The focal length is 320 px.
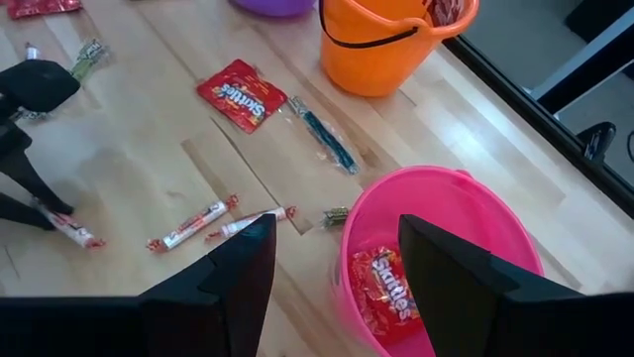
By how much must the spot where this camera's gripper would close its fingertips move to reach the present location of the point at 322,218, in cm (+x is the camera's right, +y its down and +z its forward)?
(-0.3, 2.5, 22.4)

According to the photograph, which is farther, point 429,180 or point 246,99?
point 246,99

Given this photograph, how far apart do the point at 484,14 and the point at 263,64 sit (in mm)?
2170

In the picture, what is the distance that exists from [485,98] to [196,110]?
1.278 ft

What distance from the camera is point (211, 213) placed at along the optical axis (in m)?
0.31

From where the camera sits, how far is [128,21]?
0.40 meters

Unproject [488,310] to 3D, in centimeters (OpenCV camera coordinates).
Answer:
(3.4, 2.6, 6.3)

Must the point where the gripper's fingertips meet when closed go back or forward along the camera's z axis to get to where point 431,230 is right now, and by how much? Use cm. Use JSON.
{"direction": "back", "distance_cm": 1.8}

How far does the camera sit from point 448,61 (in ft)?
1.56

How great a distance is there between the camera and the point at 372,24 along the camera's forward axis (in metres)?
0.28

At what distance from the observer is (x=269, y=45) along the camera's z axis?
0.42 m

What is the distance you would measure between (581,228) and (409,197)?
277 mm

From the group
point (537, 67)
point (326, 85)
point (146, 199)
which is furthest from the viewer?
point (537, 67)

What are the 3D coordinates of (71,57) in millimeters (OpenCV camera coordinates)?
(-276, -135, 361)

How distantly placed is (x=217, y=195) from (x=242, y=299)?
0.27 metres

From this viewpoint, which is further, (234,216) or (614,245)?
(614,245)

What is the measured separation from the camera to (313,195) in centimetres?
34.3

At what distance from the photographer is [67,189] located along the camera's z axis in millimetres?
298

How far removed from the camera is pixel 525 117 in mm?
449

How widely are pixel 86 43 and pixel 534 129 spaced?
586 mm

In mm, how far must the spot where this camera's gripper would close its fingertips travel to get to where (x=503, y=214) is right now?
185

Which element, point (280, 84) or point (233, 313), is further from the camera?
point (280, 84)

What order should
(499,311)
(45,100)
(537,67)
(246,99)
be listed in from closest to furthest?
(499,311)
(45,100)
(246,99)
(537,67)

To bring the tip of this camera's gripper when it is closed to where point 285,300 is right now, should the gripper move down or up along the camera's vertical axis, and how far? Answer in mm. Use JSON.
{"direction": "down", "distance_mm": 95}

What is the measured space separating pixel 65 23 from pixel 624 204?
0.73 meters

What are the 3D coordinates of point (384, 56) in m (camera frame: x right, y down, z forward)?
(0.069, -0.120, 0.321)

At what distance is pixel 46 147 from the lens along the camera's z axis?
31.1 cm
